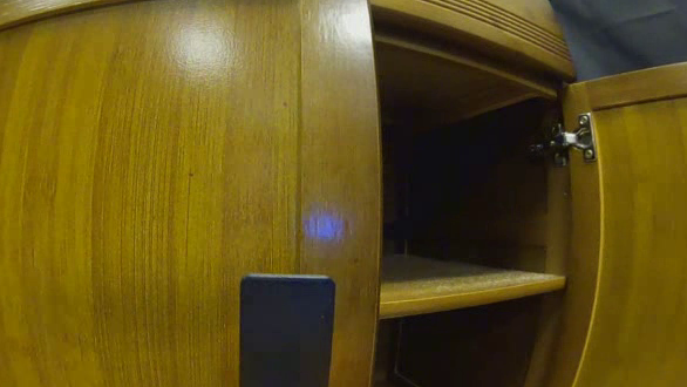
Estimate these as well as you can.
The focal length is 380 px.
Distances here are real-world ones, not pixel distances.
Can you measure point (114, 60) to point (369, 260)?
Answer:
15.6 cm.
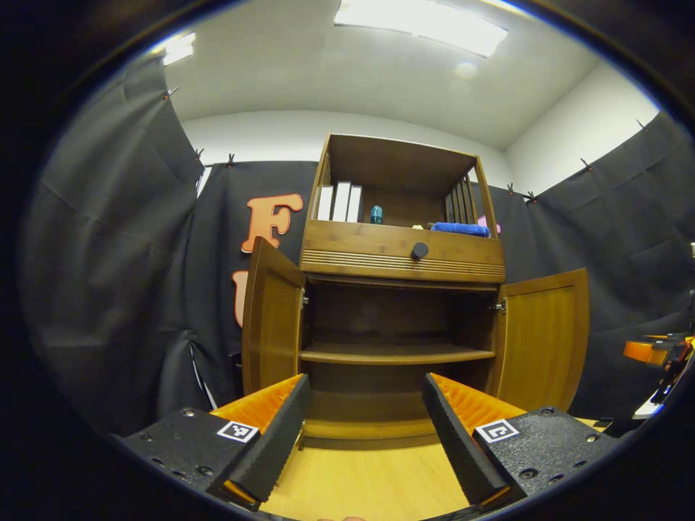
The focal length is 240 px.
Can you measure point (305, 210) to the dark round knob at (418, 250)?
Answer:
70.3 cm.
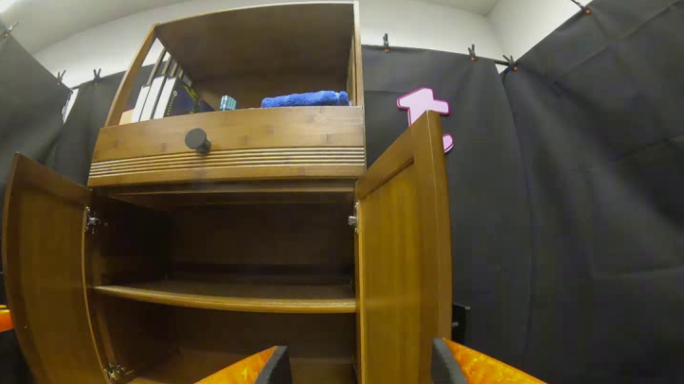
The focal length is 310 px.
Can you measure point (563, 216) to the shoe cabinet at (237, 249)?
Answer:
109.9 cm.
